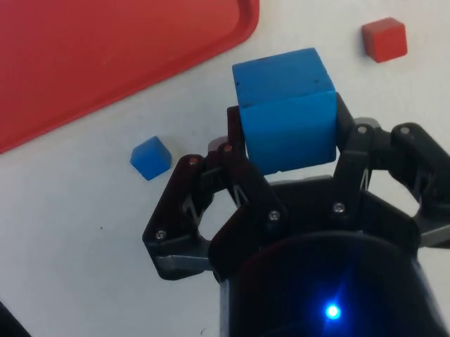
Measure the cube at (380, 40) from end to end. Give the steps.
Real size ≈ 3.6 cm
Edges: (365, 45), (405, 34)
Apparent size = √((405 − 365)² + (45 − 34)²) = 41 px
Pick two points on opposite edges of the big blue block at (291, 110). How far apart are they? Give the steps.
Real size ≈ 4.3 cm
Edges: (242, 120), (336, 101)
Apparent size = √((336 − 242)² + (120 − 101)²) = 96 px
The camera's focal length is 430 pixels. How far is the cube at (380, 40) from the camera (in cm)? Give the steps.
Distance from the camera = focal length × real size ÷ apparent size = 430 × 3.6 ÷ 41 = 37.8 cm
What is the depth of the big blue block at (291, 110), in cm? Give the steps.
Distance from the camera = focal length × real size ÷ apparent size = 430 × 4.3 ÷ 96 = 19.3 cm
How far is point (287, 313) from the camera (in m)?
0.104
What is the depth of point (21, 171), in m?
0.467
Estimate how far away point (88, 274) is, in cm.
54.9
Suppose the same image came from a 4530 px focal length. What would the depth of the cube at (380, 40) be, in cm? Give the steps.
Distance from the camera = focal length × real size ÷ apparent size = 4530 × 3.6 ÷ 41 = 397.8 cm
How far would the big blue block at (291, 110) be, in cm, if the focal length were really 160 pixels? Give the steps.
Distance from the camera = focal length × real size ÷ apparent size = 160 × 4.3 ÷ 96 = 7.2 cm
